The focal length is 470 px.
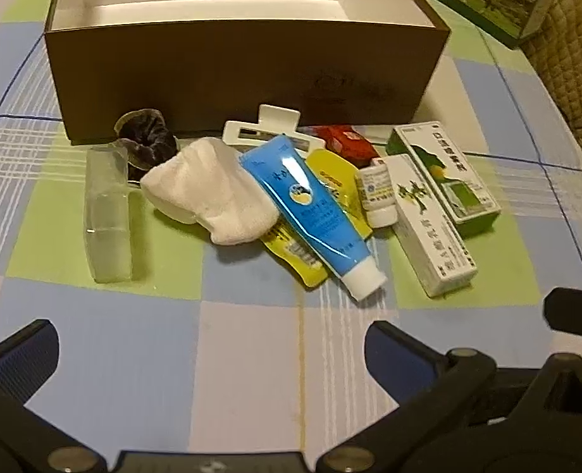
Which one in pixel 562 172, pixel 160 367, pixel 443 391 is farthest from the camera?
pixel 562 172

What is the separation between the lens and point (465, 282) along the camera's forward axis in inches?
14.58

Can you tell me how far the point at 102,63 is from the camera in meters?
0.327

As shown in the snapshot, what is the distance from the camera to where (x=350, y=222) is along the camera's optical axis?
0.360 m

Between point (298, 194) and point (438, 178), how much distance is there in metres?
0.135

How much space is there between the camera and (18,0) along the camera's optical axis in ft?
1.650

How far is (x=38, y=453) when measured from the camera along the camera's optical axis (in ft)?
0.187

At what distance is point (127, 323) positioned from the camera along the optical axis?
1.016ft

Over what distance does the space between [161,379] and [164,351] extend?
0.020 metres

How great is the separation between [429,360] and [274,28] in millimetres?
306

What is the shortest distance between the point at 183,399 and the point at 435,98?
0.424 m

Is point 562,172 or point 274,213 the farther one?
point 562,172

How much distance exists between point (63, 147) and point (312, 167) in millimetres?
224

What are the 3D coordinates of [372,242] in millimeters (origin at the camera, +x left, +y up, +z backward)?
(-68, -5, -389)

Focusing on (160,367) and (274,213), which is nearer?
(160,367)

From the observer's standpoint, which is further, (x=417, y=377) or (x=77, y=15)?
(x=77, y=15)

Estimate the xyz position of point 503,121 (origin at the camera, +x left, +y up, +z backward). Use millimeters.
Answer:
(-264, 135, -524)

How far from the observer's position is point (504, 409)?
0.295 ft

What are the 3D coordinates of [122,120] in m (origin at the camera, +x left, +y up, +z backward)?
(0.139, 0.097, -0.367)

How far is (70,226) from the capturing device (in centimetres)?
34.3

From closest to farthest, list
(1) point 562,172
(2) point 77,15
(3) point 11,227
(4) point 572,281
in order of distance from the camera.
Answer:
(3) point 11,227, (4) point 572,281, (2) point 77,15, (1) point 562,172

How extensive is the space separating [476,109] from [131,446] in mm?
502

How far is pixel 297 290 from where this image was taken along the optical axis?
0.351 m
